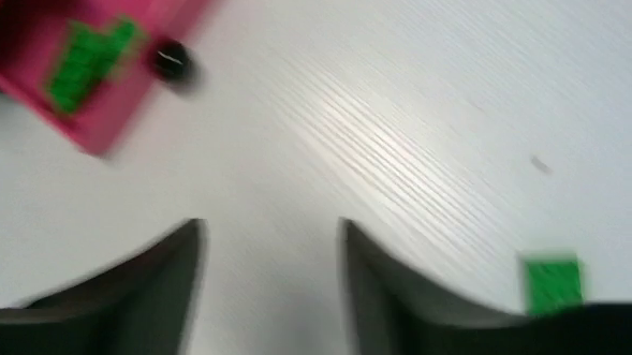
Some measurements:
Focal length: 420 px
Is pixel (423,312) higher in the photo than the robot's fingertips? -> No
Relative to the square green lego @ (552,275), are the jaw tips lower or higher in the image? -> Higher
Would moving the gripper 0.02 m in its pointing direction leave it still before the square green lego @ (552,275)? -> Yes
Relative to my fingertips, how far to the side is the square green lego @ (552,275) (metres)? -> 0.169 m right
